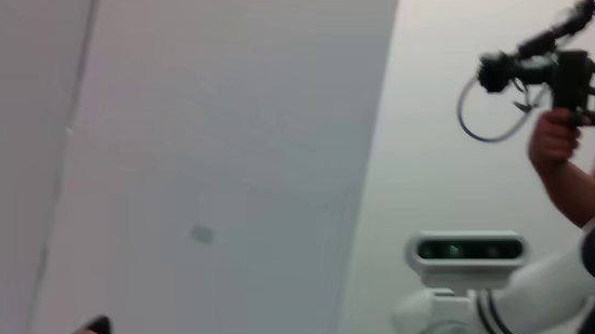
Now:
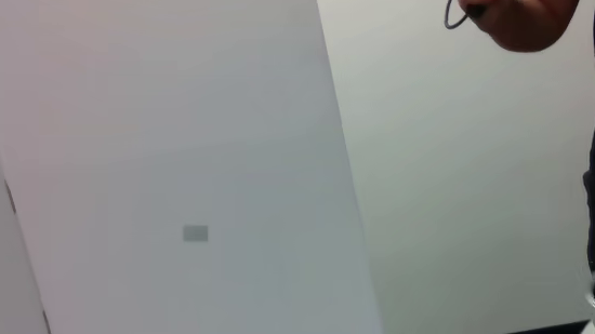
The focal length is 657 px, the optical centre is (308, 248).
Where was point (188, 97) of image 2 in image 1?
[245, 122]
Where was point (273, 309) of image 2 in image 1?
[239, 326]
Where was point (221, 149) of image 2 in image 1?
[253, 173]
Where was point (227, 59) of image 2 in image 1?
[289, 105]
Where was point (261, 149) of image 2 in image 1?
[286, 187]
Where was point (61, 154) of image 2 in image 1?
[122, 125]
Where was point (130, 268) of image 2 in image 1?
[135, 241]
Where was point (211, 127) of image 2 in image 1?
[253, 152]
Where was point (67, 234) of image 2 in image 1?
[97, 191]
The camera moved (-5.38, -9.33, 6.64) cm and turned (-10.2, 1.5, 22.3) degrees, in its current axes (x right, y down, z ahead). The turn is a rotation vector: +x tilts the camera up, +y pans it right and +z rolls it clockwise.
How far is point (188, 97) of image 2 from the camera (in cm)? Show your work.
Match in image 1: (245, 122)
Lens distortion: small
Without the rotation = (245, 122) rotated by (10.2, -1.5, -22.3) degrees = (156, 37)
Parallax in y = 37 - 97 = -60 px
Pixels from centre = 37 - 248 = -211 px
Depth = (focal length * move down - pixels from centre * move ahead) / parallax = (657 * (-9.33) - (-211) * 6.64) / (-60) = (-6129.81 - (-1401.04)) / (-60) = -4728.77 / (-60) = 78.8 cm
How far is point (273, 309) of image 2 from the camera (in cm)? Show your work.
Match in image 1: (239, 326)
Lens distortion: small
Without the rotation = (239, 326) rotated by (10.2, -1.5, -22.3) degrees = (235, 235)
Parallax in y = 235 - 309 = -74 px
Pixels from centre = 235 - 248 = -13 px
Depth = (focal length * move down - pixels from centre * move ahead) / parallax = (657 * (-9.33) - (-13) * 6.64) / (-74) = (-6129.81 - (-86.32)) / (-74) = -6043.49 / (-74) = 81.7 cm
